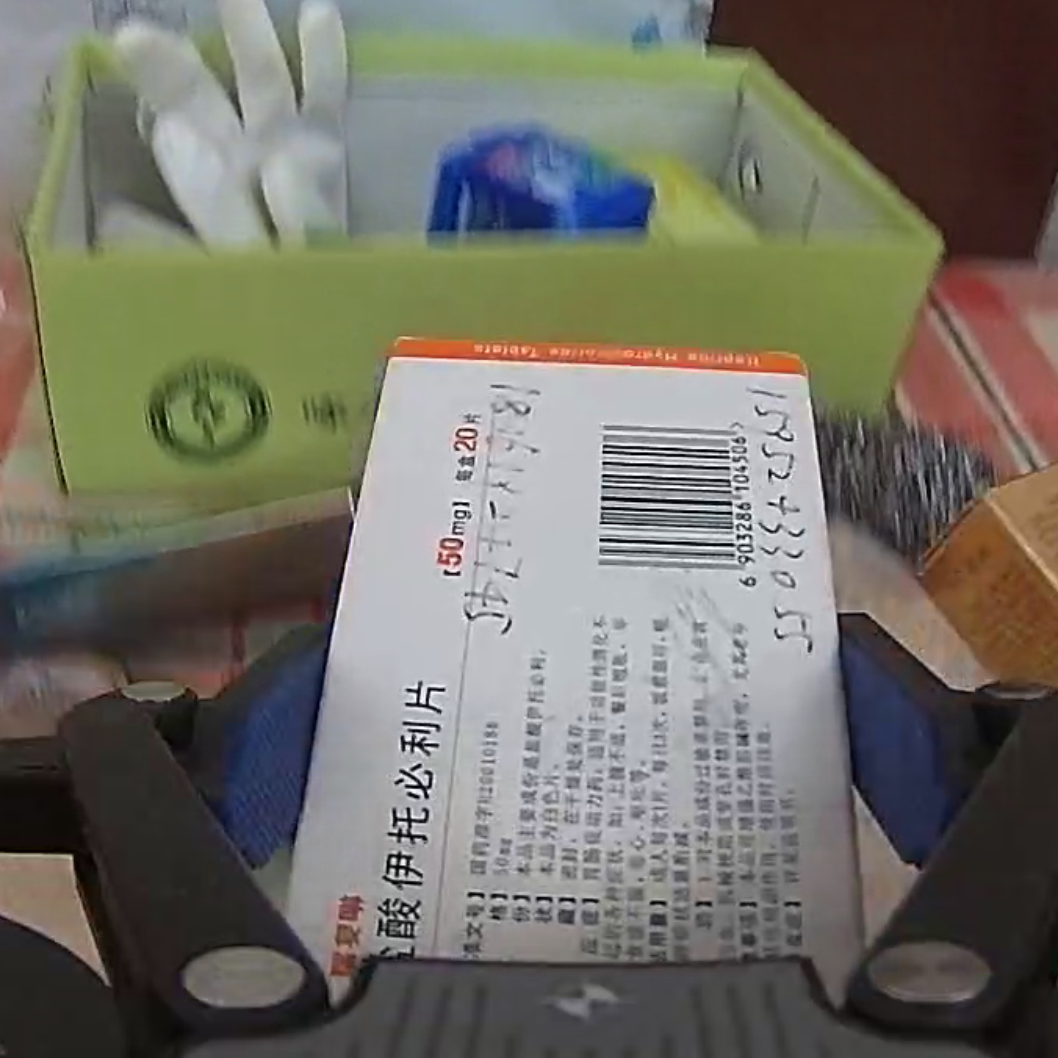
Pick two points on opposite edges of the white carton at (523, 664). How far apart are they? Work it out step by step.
Real size ≈ 6.2 cm
Opposite edges: (330, 664), (837, 666)
Apparent size = sqrt((837 - 330)^2 + (666 - 664)^2) = 507 px
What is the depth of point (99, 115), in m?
0.399
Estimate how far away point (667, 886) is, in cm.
11.8
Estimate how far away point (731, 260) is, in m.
0.339
